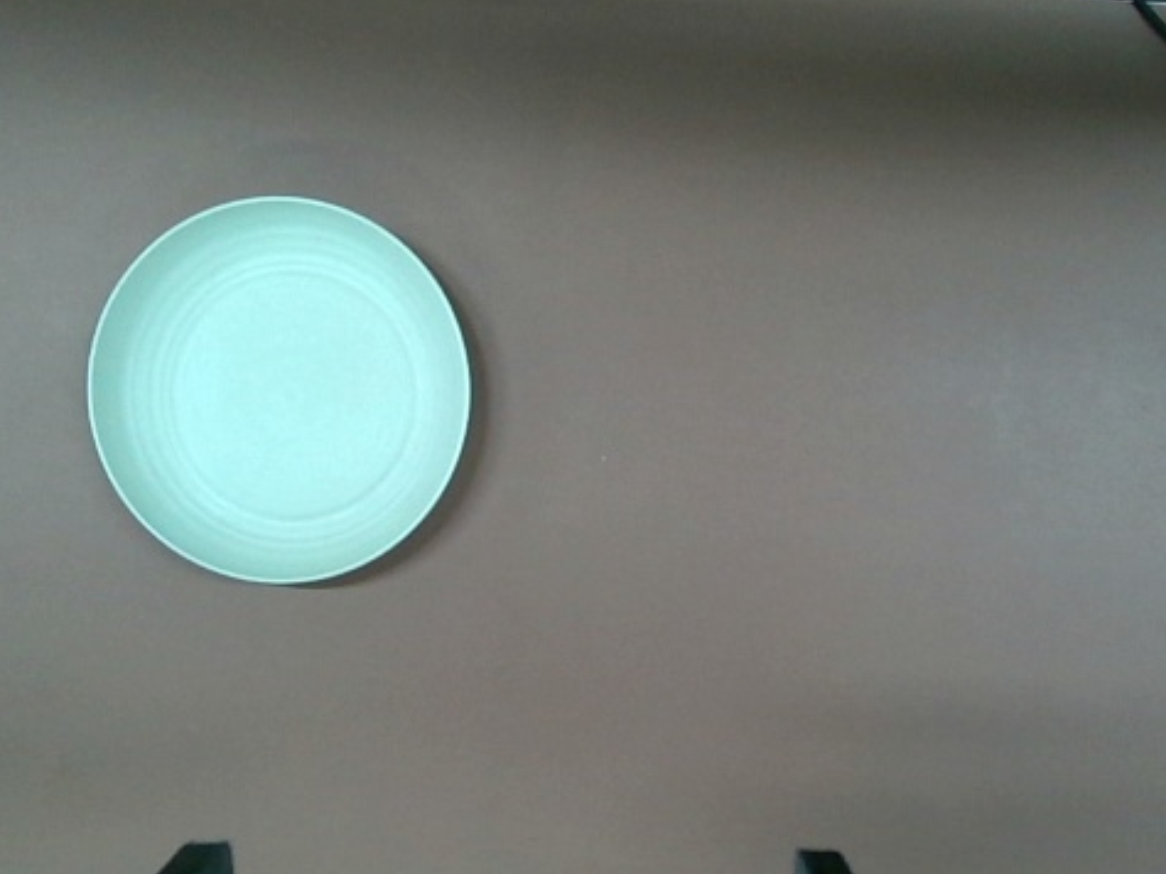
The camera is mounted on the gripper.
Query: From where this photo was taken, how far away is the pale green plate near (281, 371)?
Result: 576 mm.
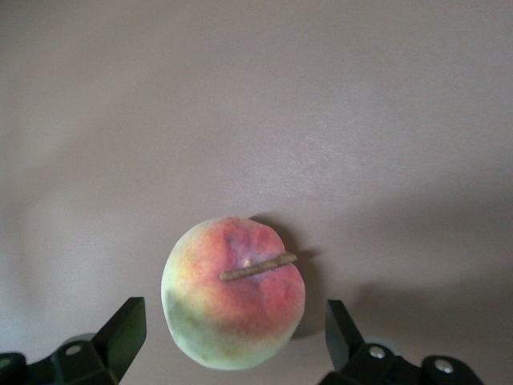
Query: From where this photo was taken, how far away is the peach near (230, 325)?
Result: 146 mm.
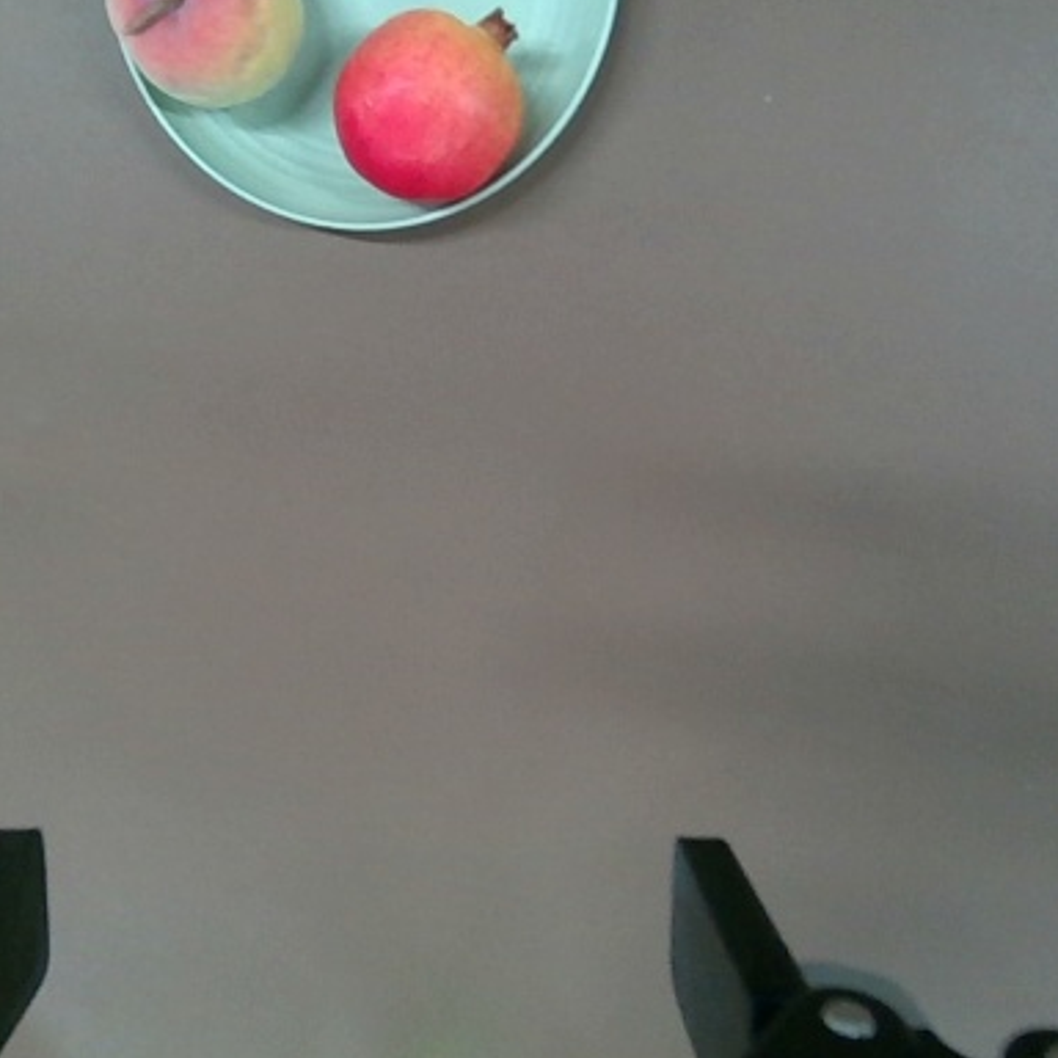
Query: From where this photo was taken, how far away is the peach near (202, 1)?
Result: 435 mm.
